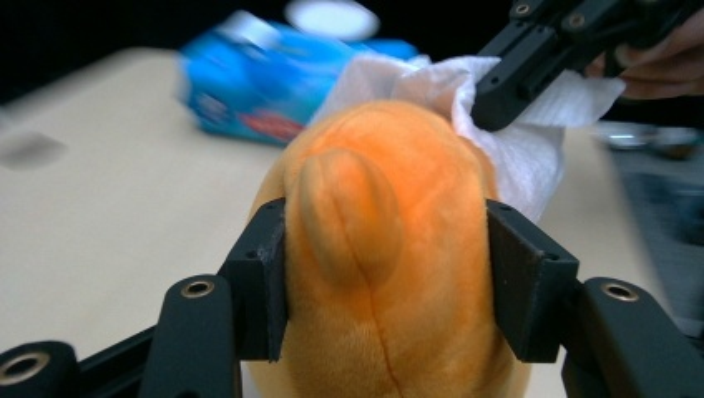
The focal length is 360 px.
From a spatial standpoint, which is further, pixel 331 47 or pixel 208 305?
pixel 331 47

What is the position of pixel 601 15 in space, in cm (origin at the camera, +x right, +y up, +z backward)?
(8.7, 6.4, -12.5)

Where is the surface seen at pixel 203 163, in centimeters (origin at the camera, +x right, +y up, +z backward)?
(-13.1, 3.2, -31.7)

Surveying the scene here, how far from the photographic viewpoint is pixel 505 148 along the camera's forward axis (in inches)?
5.48

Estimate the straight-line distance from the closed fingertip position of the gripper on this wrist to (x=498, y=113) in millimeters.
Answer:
65

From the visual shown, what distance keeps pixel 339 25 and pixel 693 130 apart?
1558 mm

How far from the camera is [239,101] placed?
1.013 feet

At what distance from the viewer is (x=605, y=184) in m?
0.280

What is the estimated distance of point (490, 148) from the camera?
0.445ft

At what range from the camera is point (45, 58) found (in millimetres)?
1381

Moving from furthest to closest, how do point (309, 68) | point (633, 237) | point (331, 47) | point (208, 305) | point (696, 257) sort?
point (696, 257) → point (331, 47) → point (309, 68) → point (633, 237) → point (208, 305)

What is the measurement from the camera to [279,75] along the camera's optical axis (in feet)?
0.962

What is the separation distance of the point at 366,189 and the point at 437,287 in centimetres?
2.7

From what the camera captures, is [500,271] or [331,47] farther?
[331,47]

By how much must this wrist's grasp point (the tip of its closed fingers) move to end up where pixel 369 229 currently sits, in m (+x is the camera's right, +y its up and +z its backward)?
(-0.006, 0.001, 0.036)

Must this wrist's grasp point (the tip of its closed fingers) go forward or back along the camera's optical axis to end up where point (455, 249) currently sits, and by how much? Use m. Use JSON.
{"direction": "back", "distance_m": 0.029}

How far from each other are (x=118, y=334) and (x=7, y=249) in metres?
0.127

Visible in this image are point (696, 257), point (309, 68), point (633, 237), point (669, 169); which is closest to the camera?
point (633, 237)

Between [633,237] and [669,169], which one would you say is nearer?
[633,237]

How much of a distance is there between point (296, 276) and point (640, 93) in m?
0.210

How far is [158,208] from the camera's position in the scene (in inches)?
10.91

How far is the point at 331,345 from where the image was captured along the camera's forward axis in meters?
0.080

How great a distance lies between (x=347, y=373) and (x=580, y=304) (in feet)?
0.159

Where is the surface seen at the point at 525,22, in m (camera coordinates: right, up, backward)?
(0.067, 0.069, -0.139)

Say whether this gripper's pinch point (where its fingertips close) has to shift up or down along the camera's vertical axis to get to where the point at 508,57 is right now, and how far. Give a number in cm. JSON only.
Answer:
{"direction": "up", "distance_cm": 6.0}

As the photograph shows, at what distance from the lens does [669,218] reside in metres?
1.118

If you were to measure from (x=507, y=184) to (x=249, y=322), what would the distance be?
0.306ft
